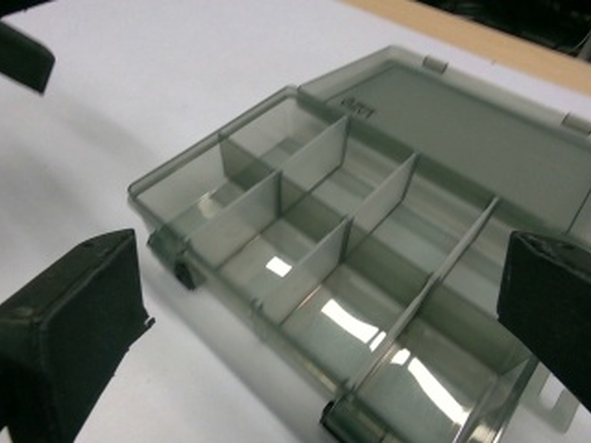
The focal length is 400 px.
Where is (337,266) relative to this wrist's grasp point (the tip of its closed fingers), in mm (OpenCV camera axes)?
(17, 19, 112)

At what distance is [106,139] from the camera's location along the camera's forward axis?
0.961 ft

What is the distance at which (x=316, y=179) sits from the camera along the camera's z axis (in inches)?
10.37

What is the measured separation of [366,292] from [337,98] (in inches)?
6.86

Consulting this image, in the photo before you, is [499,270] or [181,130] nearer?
[499,270]

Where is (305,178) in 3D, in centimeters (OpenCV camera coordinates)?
(0.6, -2.7, 24.9)

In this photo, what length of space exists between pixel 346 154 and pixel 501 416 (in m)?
0.175

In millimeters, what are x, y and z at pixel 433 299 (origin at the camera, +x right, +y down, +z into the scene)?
(64, 37, 189)

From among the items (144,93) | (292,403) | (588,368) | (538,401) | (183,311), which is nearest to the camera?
(588,368)

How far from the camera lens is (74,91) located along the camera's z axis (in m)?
0.327

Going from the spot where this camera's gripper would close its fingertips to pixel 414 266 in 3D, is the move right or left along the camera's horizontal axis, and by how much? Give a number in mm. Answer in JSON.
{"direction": "right", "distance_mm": 49}

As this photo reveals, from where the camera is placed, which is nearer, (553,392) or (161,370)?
(553,392)

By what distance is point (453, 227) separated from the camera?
0.811 ft

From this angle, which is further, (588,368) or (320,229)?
(320,229)

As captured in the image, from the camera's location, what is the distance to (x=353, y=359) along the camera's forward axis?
0.197 meters

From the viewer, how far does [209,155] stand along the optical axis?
0.240 metres

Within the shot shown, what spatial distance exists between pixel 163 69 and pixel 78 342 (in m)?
0.336

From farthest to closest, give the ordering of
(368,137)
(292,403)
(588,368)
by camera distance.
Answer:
(368,137)
(292,403)
(588,368)

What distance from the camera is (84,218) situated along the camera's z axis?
0.812 feet

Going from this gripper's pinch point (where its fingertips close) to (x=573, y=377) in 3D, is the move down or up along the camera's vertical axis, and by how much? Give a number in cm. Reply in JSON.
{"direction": "down", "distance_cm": 2.3}

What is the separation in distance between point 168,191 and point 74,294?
17.5 cm

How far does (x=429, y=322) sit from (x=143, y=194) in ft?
0.540

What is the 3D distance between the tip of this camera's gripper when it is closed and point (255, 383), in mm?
108

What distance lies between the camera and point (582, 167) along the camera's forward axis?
0.281 metres

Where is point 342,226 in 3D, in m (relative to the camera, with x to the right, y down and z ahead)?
(0.022, 0.002, 0.194)

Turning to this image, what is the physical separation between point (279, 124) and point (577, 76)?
308 millimetres

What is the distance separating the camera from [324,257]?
20.1 centimetres
